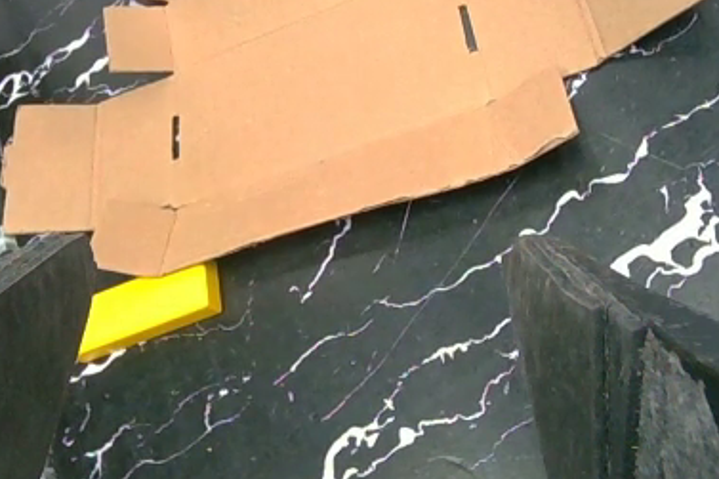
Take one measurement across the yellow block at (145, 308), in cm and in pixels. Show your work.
Physical span ≈ 3.0 cm
Edges: (135, 281), (155, 334)
Apparent span = √((155 - 135)² + (334 - 281)²) = 57 px
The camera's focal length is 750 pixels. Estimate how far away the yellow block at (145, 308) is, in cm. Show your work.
Distance = focal length × physical span / apparent span = 750 × 3.0 / 57 = 39.5 cm
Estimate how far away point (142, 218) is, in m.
0.398
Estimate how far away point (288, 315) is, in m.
0.352
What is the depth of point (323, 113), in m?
0.392
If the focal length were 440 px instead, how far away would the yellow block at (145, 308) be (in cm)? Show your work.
Distance = focal length × physical span / apparent span = 440 × 3.0 / 57 = 23.2 cm
